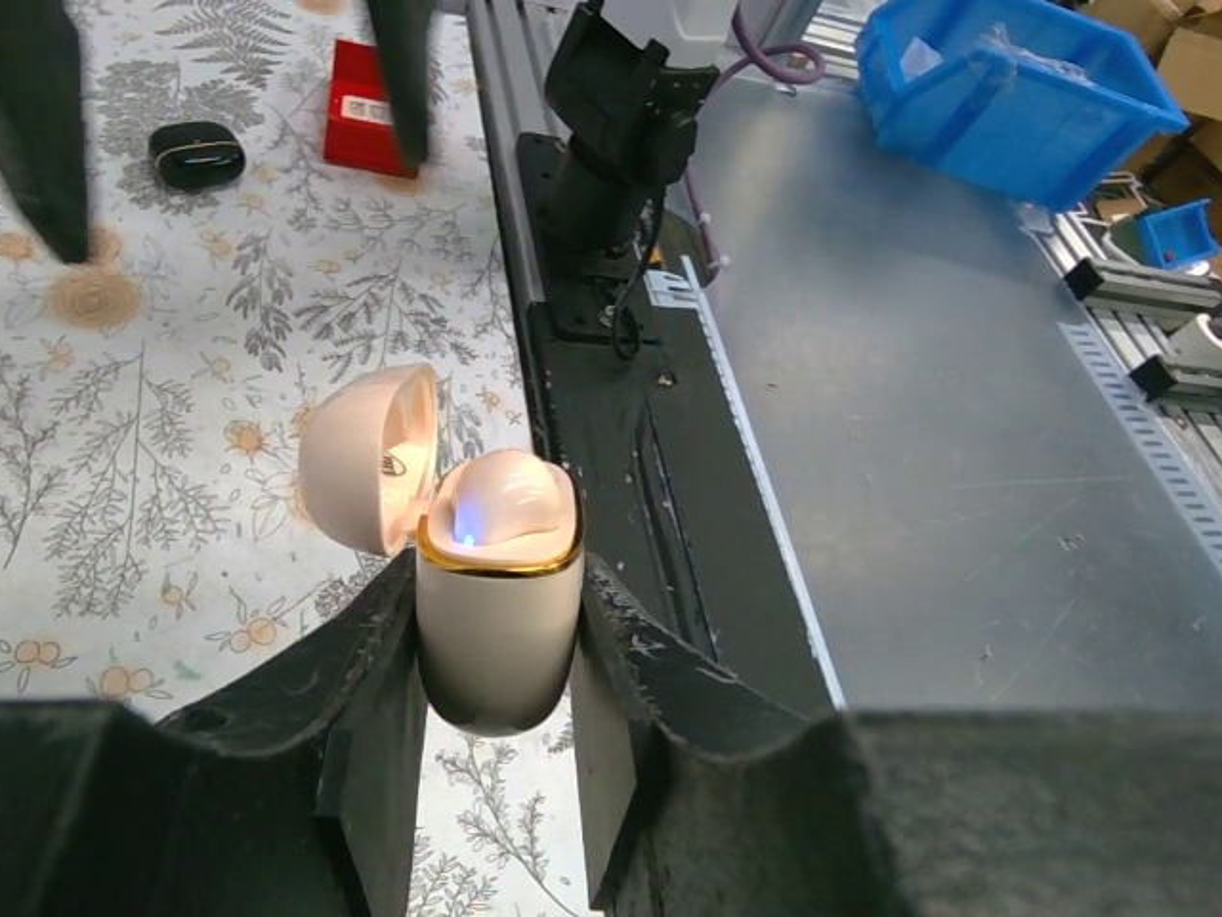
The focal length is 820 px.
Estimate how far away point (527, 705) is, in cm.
10.7
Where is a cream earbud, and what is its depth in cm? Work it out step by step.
Pixel: (508, 497)
Edge pixels: (456, 507), (556, 483)
Size in the image = √((556 - 456)² + (507 - 483)²) = 103 px
Real size ≈ 1.4 cm
Distance from the camera = focal length × real size / size in the image = 820 × 1.4 / 103 = 11.1 cm
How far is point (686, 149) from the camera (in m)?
0.464
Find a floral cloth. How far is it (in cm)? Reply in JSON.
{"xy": [2, 520], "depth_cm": 35.6}
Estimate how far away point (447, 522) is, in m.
0.107
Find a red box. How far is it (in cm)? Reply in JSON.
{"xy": [361, 148], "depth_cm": 53.7}
